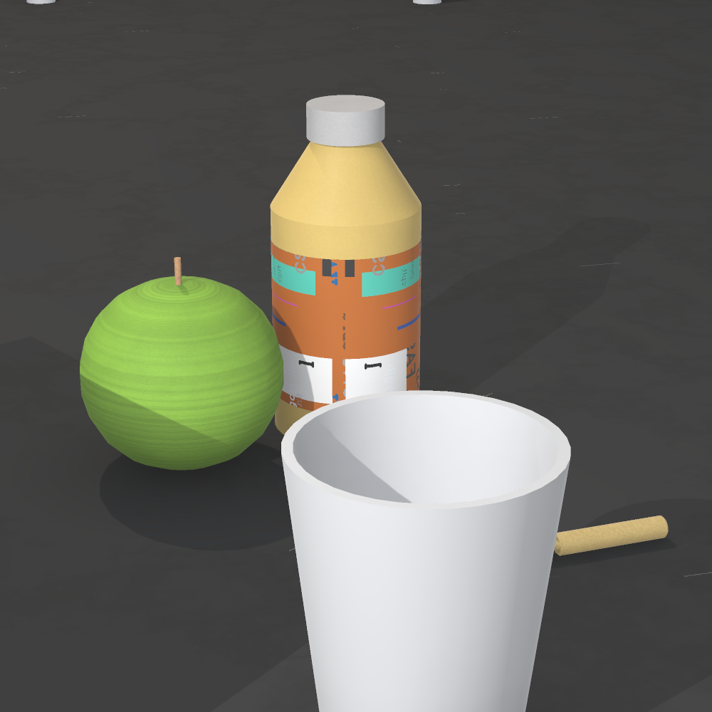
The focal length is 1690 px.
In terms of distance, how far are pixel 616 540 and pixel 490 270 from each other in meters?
0.310

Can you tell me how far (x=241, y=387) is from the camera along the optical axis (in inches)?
24.21

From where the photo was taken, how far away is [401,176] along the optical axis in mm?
651

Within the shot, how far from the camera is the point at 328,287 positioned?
640mm

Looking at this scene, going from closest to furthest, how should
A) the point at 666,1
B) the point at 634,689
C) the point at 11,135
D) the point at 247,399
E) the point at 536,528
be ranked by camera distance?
the point at 536,528, the point at 634,689, the point at 247,399, the point at 11,135, the point at 666,1

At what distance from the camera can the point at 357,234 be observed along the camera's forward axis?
63.3cm

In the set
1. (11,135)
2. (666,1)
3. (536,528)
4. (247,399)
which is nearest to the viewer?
(536,528)

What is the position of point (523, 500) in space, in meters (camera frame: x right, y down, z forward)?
(0.040, 0.035, 0.407)

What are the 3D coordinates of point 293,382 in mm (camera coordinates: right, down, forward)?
(-24, 10, 663)

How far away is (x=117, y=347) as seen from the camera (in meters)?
0.613

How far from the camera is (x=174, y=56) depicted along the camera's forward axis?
1405 mm

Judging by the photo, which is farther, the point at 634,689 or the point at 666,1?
the point at 666,1

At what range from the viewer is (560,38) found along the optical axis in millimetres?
1476

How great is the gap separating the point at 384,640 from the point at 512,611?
33 mm

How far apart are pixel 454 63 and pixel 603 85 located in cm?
13.8

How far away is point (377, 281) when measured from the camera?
2.105 feet

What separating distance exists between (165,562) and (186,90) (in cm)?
75.9

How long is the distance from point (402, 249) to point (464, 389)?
99mm

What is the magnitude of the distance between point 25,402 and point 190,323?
13.0cm

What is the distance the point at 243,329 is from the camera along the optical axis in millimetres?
620

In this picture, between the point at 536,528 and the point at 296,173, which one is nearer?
the point at 536,528

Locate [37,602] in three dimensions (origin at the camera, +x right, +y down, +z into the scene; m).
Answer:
(-0.104, 0.080, 0.551)
